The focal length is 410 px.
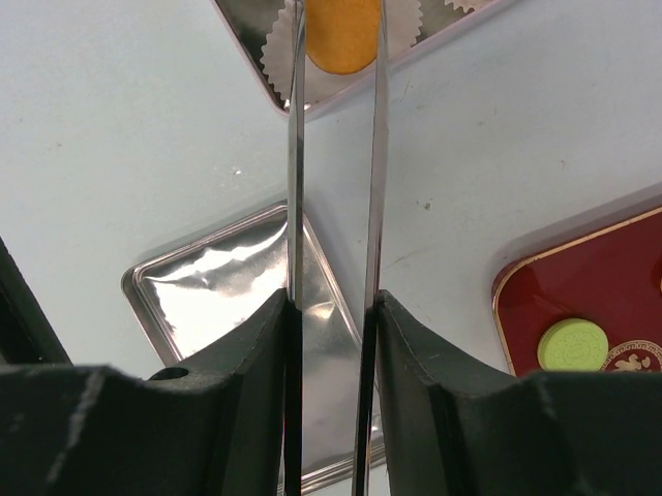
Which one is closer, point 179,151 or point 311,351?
point 179,151

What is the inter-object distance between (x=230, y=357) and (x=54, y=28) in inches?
9.13

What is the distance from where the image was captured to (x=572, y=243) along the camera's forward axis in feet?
0.784

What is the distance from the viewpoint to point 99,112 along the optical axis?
0.742 feet

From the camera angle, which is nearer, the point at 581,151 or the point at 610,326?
the point at 581,151

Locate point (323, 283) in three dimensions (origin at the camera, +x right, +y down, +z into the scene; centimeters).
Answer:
(-0.8, 2.1, 25.3)

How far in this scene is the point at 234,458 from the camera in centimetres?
6.4

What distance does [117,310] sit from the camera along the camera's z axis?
253mm

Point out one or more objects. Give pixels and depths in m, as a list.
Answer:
- shiny silver tin lid (233, 295): 0.252 m
- red rectangular tray (522, 300): 0.262 m
- plain round orange cookie (341, 29): 0.173 m
- round green cookie (571, 344): 0.262 m

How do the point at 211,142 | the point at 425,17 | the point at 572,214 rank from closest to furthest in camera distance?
the point at 425,17
the point at 211,142
the point at 572,214

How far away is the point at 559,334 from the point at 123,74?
12.04 inches

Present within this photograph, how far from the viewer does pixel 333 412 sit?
0.905 ft

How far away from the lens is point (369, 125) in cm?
23.5

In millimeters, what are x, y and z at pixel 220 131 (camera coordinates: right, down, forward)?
(-66, -68, 232)

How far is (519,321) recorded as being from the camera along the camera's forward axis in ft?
0.872

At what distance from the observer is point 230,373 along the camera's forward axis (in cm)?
7.4

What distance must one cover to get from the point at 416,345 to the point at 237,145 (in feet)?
0.594

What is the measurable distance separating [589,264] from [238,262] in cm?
22.3
